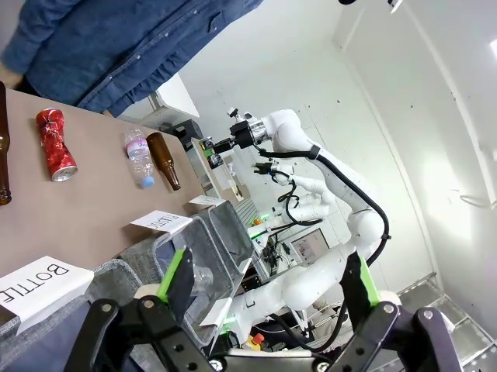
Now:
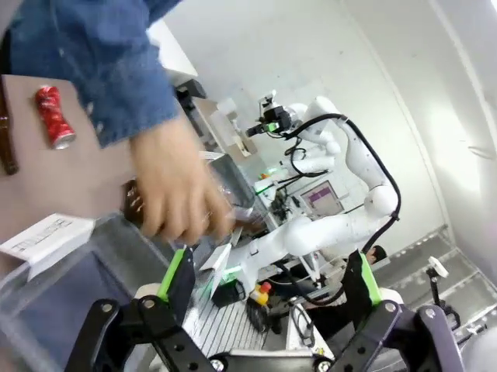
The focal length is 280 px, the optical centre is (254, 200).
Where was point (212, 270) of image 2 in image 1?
[214, 326]
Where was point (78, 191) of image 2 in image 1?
[75, 231]
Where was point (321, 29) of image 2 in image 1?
[320, 77]
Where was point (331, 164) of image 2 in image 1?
[325, 213]
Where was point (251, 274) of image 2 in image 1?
[245, 326]
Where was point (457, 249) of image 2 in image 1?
[445, 296]
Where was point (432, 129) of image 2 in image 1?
[424, 178]
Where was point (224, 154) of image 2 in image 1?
[224, 200]
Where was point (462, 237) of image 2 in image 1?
[451, 284]
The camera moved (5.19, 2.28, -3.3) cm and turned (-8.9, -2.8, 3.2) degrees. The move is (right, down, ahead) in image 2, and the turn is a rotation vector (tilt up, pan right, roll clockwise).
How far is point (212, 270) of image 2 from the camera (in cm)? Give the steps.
Same point in image 1: (214, 326)
Lens distortion: too large to triangulate
Estimated depth ≈ 61.9 cm
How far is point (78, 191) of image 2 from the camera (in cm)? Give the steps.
Same point in image 1: (75, 231)
Lens distortion: too large to triangulate
Estimated depth ≈ 46.2 cm
